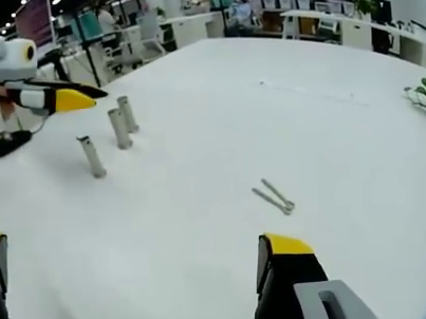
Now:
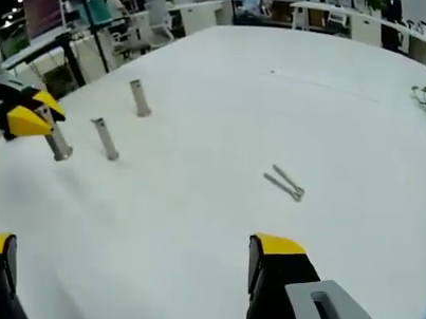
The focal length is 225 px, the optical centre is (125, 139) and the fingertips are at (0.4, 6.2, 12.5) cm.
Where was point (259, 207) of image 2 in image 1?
[249, 220]
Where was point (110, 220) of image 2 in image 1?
[101, 234]
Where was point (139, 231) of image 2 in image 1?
[127, 248]
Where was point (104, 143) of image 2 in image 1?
[90, 161]
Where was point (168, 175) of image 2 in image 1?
[156, 192]
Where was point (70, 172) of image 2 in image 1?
[60, 188]
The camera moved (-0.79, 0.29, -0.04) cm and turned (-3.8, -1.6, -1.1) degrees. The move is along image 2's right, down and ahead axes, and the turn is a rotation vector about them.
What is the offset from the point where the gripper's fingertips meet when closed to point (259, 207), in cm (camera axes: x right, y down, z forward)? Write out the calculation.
Match in image 1: (249, 220)
Lens distortion: too large to triangulate
Depth by eye ≈ 18.4 cm
Right of the camera ≈ 13.0 cm
Down from the camera ≈ 6.6 cm
From the fingertips = (right, down, depth) - fingertips = (13.0, 6.6, 18.4) - (0.4, 6.2, 12.5) = (12.6, 0.4, 5.9) cm
Between the fingers? no
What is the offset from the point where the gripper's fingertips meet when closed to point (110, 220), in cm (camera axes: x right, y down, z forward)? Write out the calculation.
Match in image 1: (101, 234)
Lens distortion: small
Corrected for the turn = (101, 234) rotated by (3.8, 1.6, 1.1) degrees = (106, 216)
Parallax in x = 106 - 110 = -4 px, too small to triangulate
Depth by eye ≈ 23.1 cm
Right of the camera ≈ -1.7 cm
Down from the camera ≈ 8.7 cm
From the fingertips = (right, down, depth) - fingertips = (-1.7, 8.7, 23.1) - (0.4, 6.2, 12.5) = (-2.1, 2.5, 10.6) cm
Between the fingers? no
